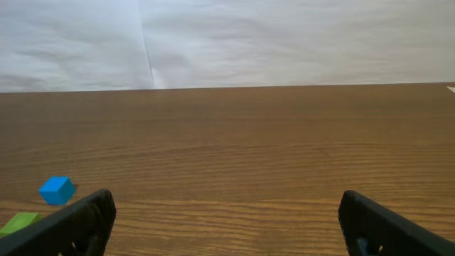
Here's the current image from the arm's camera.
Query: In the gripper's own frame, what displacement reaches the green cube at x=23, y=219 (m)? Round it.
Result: The hand-frame displacement from the fingertips to the green cube at x=23, y=219 is 0.23 m left, 0.14 m down and 0.11 m forward.
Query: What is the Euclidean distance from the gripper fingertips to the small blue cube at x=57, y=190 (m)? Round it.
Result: About 0.31 m from the small blue cube at x=57, y=190.
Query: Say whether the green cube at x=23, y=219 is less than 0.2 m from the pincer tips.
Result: no
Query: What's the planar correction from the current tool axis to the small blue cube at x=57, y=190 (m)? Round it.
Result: To line the gripper up with the small blue cube at x=57, y=190 in its own frame, it should move 0.23 m left and 0.14 m down.
